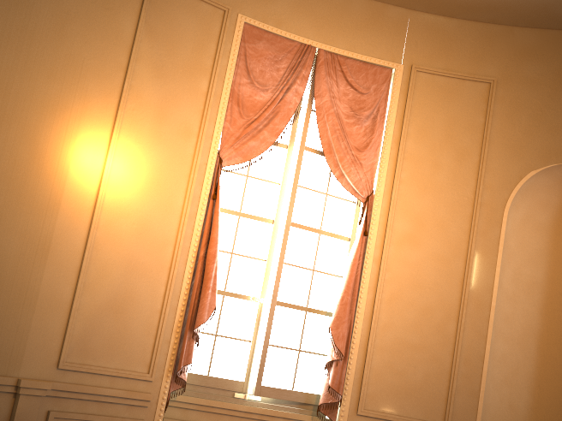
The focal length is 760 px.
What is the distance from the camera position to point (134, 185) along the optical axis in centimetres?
526

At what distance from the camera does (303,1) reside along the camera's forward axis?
239 inches

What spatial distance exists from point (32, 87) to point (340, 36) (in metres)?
2.55

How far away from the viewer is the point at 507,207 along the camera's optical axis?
5.94 m

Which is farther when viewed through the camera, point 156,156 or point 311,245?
point 311,245

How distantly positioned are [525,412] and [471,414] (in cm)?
60

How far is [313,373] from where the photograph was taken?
5920 mm

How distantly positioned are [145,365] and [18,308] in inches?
39.4

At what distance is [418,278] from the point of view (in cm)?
590

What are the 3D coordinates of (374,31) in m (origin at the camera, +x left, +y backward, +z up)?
(-0.77, -6.21, 1.47)

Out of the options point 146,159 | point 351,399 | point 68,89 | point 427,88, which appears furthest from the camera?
point 427,88

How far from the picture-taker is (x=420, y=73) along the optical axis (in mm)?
6198

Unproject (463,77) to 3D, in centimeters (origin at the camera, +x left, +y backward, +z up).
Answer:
(-149, -618, 109)

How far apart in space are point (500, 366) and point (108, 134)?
348cm

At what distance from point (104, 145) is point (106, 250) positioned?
27.6 inches

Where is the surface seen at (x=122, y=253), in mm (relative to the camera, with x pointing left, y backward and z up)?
(1081, -5185, -294)

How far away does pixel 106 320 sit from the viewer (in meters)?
5.11

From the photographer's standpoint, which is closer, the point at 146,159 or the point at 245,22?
the point at 146,159

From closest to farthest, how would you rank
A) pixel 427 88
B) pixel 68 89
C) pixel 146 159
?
pixel 68 89 < pixel 146 159 < pixel 427 88

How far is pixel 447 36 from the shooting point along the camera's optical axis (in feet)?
20.5

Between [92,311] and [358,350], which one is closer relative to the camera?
[92,311]

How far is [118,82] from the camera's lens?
17.0 feet

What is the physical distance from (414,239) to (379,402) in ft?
4.20
